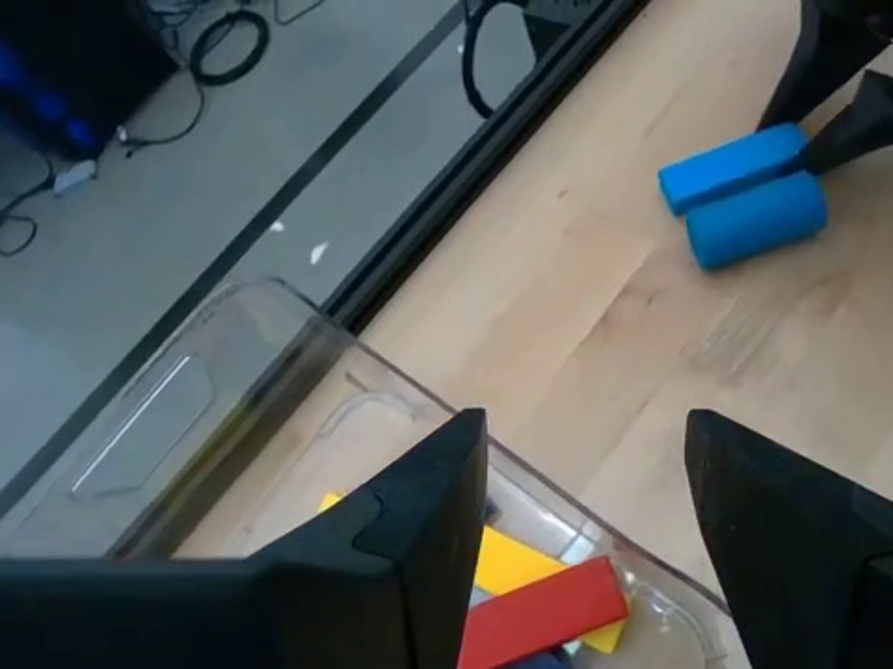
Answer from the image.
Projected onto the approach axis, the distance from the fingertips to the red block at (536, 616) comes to 89 millimetres.
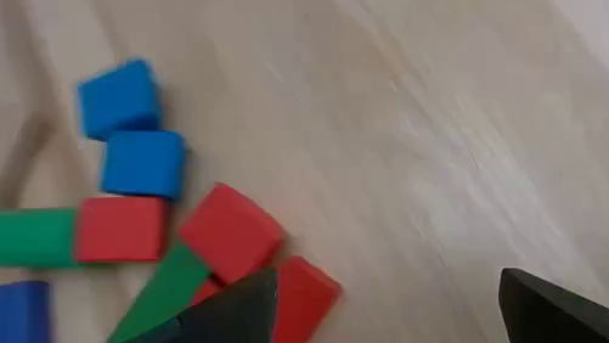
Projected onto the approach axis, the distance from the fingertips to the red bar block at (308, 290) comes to 42 millimetres.
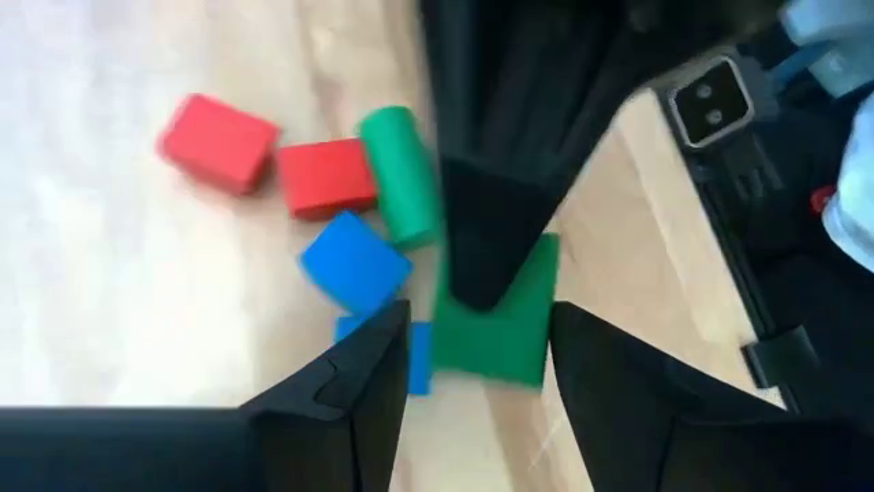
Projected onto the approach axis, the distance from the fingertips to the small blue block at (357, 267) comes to 71 millimetres.
